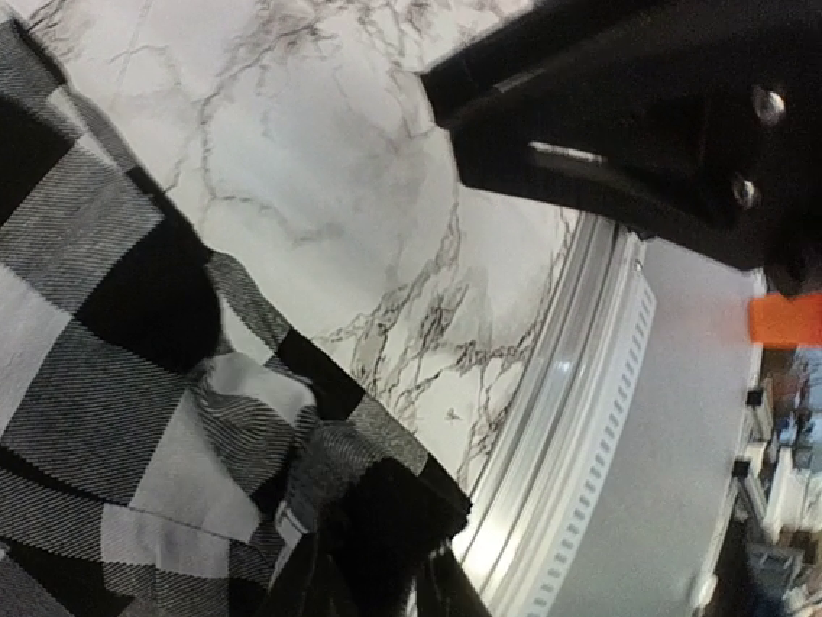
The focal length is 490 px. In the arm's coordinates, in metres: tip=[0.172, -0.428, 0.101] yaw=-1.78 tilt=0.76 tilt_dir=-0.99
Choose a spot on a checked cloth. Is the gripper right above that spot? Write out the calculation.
Checked cloth: at (135, 456)
Going straight down, the gripper lands at: (372, 553)
Error right in the picture ≈ -0.039 m
Error up in the picture ≈ 0.010 m
Picture right, in the arm's axes = (cos(yaw), sin(yaw)) = (cos(-1.78), sin(-1.78)) = (-0.208, -0.978)
Picture up, in the arm's axes = (-sin(yaw), cos(yaw)) = (0.978, -0.208)
Move = error right × picture right + error up × picture up = -0.039 × (-0.208, -0.978) + 0.010 × (0.978, -0.208) = (0.018, 0.036) m
Goal = tip + move = (0.172, -0.428) + (0.018, 0.036) = (0.190, -0.392) m
Distance to move = √(0.018² + 0.036²) = 0.040 m
Lined up (within 0.02 m)? 0.040 ≥ 0.02, so no
